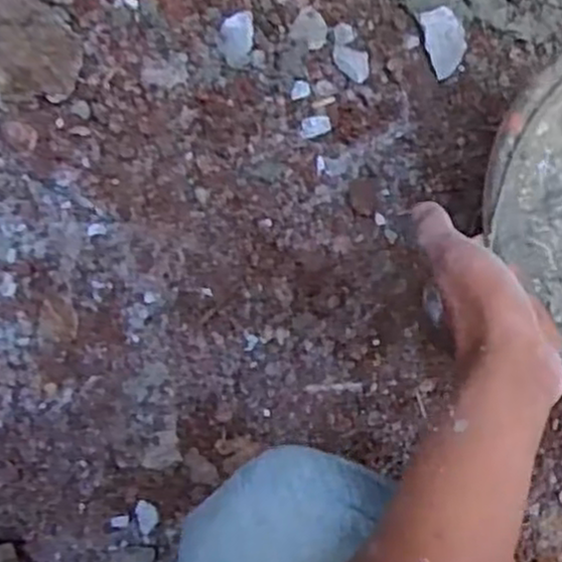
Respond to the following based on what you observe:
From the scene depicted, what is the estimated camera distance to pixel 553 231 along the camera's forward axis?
0.497 m

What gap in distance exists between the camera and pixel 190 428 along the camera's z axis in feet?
2.119

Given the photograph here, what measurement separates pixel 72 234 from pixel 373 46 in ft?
0.940

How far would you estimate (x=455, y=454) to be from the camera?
1.109 ft

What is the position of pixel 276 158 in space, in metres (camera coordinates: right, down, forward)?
(0.000, -0.097, 0.657)

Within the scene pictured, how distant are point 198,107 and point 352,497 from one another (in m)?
0.391

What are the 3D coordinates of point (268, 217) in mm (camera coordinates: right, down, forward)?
(-7, -49, 652)

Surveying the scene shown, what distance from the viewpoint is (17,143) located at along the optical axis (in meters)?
0.684

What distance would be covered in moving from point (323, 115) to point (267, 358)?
20.4 centimetres

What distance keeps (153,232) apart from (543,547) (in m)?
0.418

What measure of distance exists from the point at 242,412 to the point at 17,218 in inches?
9.24

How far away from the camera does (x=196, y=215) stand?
66.9 centimetres

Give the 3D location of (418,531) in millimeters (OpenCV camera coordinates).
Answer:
(59, 108, 322)

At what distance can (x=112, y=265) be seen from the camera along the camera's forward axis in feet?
2.194

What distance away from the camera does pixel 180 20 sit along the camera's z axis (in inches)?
26.74

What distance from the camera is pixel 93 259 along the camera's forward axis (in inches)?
26.28

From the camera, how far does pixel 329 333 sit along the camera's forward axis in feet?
2.119

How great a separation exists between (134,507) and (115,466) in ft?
0.119
